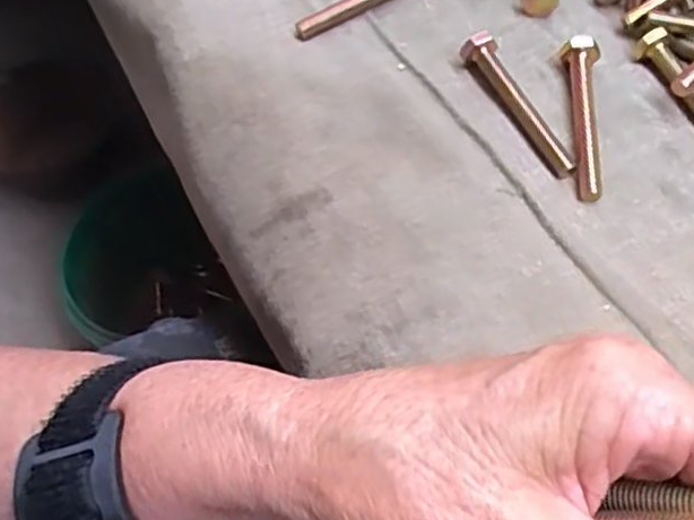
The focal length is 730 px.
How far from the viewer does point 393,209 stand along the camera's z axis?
249 millimetres

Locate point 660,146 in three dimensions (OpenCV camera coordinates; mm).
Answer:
(114, -41, 258)

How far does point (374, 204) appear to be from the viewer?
0.25m

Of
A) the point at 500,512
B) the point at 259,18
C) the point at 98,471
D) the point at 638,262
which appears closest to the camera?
the point at 500,512

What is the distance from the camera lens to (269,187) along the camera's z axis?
260 millimetres

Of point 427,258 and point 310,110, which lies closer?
point 427,258

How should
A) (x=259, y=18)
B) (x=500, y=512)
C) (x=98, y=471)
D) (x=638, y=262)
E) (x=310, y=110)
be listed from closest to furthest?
(x=500, y=512), (x=98, y=471), (x=638, y=262), (x=310, y=110), (x=259, y=18)

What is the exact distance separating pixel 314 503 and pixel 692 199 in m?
0.17

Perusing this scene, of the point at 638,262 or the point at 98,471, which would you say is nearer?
the point at 98,471

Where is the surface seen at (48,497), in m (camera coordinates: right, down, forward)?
(-0.076, 0.060, 0.191)

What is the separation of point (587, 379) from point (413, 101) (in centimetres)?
15.4

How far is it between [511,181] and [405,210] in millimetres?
39

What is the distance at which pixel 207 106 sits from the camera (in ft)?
0.93

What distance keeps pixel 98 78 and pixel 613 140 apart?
71.4 centimetres

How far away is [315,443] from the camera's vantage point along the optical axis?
15.7cm

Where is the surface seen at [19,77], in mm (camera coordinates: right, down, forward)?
(-389, -218, 895)

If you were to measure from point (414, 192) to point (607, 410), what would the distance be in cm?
12.7

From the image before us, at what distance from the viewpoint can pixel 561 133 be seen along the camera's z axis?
10.36 inches

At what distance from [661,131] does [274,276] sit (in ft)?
0.49

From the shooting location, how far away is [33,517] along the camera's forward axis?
0.638 feet

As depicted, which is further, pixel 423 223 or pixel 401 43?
pixel 401 43

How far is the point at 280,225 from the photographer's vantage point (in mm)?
254

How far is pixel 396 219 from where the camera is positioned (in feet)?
0.81
